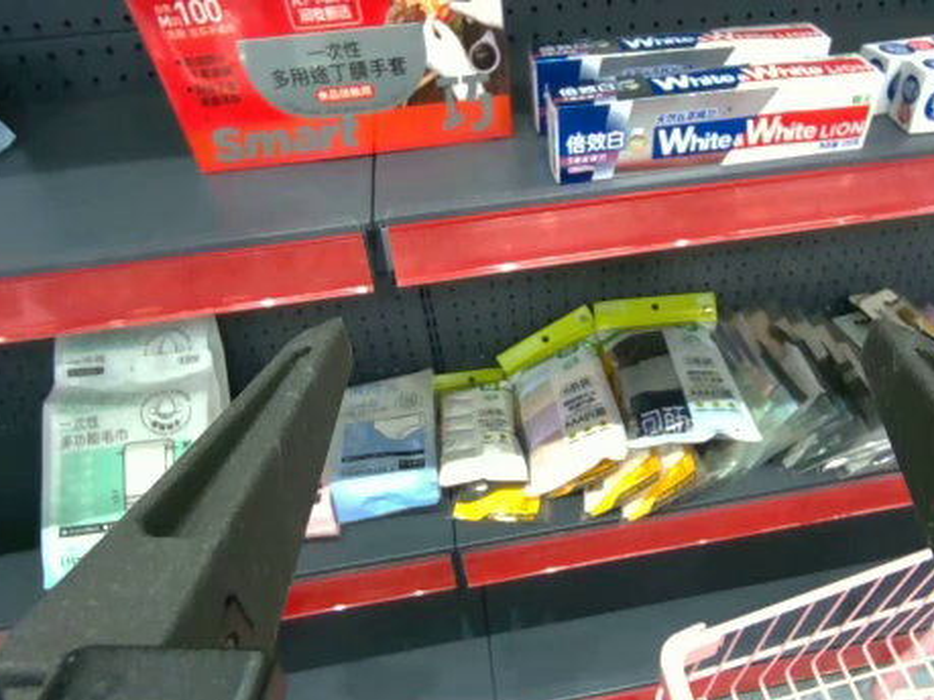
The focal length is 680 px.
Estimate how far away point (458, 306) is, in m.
0.841
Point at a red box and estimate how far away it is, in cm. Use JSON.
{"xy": [306, 80], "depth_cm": 47.4}
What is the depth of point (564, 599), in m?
1.093
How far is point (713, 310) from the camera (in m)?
0.865
